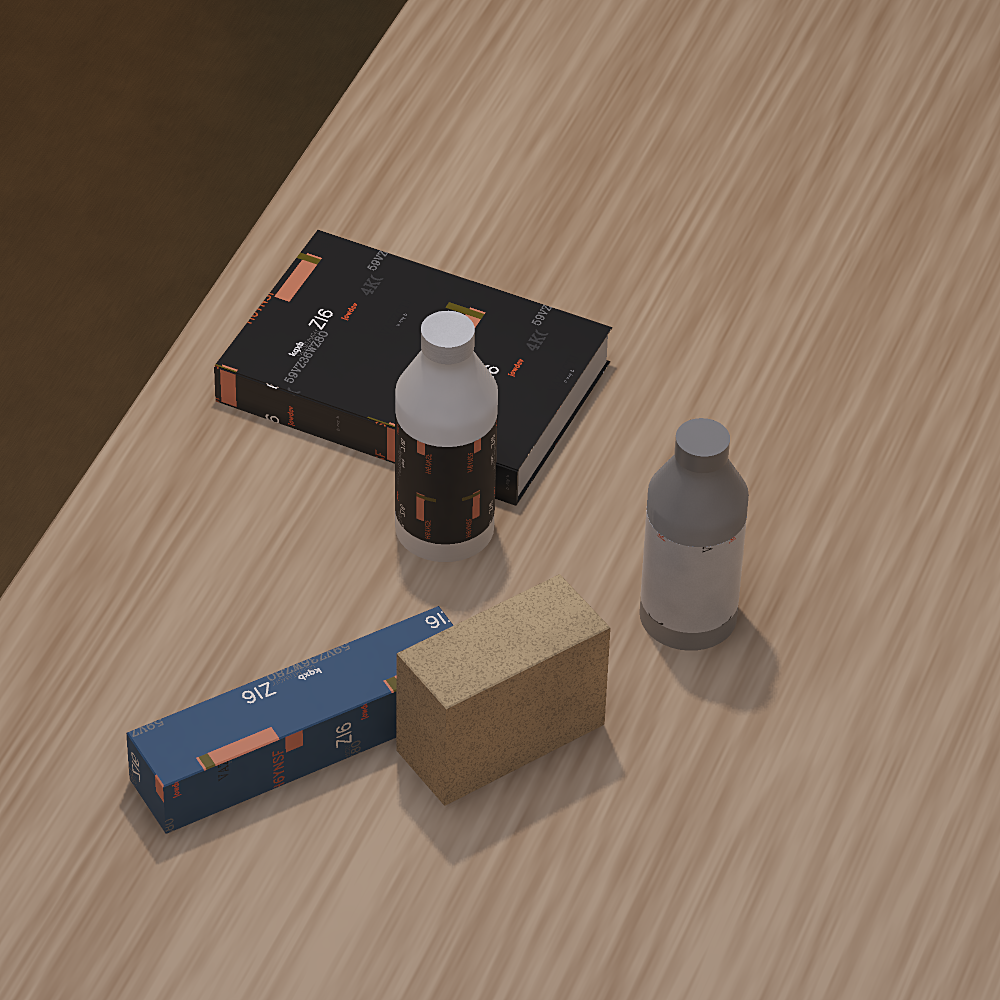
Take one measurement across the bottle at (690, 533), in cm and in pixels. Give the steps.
Real span ≈ 5.5 cm
Edge pixels: (645, 530), (744, 538)
Apparent span = √((744 - 645)² + (538 - 530)²) = 99 px
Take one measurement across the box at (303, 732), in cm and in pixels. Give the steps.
Real span ≈ 5.8 cm
Edge pixels: (278, 671), (319, 769)
Apparent span = √((319 - 278)² + (769 - 671)²) = 106 px
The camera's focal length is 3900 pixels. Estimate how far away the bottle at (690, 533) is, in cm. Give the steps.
Distance from the camera = focal length · real span / apparent span = 3900 · 5.5 / 99 = 216.7 cm
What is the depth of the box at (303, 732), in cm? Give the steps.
Distance from the camera = focal length · real span / apparent span = 3900 · 5.8 / 106 = 213.4 cm
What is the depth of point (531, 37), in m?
2.612
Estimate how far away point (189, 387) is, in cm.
236.9
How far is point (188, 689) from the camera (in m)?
2.198
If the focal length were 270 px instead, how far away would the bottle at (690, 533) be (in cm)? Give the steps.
Distance from the camera = focal length · real span / apparent span = 270 · 5.5 / 99 = 15.0 cm
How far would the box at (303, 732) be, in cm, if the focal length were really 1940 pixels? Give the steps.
Distance from the camera = focal length · real span / apparent span = 1940 · 5.8 / 106 = 106.2 cm
